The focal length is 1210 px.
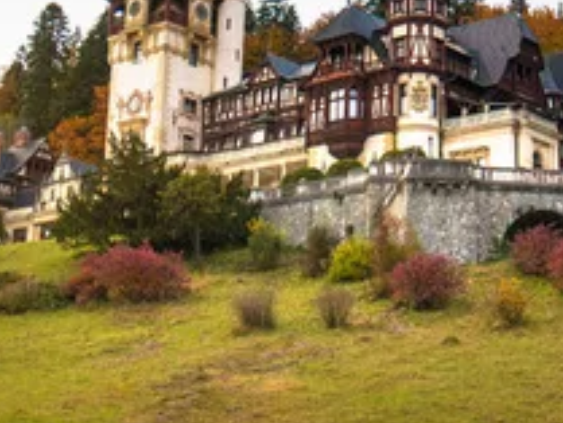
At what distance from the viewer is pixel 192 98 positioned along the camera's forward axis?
7415 centimetres

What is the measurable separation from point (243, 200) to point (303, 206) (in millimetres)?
2862

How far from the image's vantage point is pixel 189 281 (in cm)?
4634

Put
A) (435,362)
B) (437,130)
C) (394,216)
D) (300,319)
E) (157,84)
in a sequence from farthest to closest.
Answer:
(157,84), (437,130), (394,216), (300,319), (435,362)

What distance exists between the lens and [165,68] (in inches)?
2873

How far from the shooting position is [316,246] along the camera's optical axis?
46924mm

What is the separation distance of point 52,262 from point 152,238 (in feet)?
19.4

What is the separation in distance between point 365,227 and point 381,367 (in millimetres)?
15998

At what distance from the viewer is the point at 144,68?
7410 cm

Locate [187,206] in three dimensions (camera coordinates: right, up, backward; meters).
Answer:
(-3.91, 0.24, -50.38)

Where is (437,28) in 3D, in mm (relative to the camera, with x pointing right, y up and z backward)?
(7799, 9149, -60273)

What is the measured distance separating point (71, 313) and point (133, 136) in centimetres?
1158

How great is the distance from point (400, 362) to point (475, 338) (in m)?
3.29

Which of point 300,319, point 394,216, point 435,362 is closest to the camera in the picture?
point 435,362

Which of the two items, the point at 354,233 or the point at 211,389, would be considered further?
the point at 354,233

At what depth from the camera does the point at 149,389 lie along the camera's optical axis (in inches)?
1264

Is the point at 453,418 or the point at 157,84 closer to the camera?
the point at 453,418

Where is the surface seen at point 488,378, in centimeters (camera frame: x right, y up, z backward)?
(519, -417, -3070)

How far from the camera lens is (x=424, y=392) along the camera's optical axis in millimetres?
29915

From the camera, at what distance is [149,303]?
1744 inches

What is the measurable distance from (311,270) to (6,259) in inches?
702

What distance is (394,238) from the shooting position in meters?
46.0
